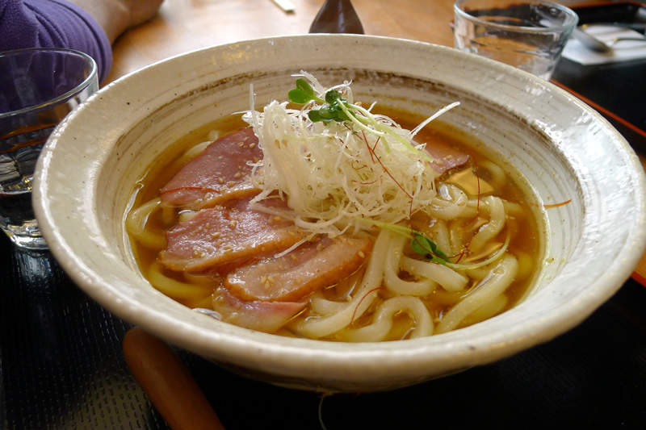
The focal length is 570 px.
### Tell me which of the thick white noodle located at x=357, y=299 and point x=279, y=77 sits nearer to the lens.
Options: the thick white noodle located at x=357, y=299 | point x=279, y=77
the thick white noodle located at x=357, y=299

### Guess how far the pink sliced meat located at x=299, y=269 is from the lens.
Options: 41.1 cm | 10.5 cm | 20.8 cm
20.8 cm

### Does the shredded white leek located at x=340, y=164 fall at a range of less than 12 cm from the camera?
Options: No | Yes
No

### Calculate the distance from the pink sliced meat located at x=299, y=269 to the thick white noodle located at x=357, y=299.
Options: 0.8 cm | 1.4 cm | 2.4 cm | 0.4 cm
2.4 cm

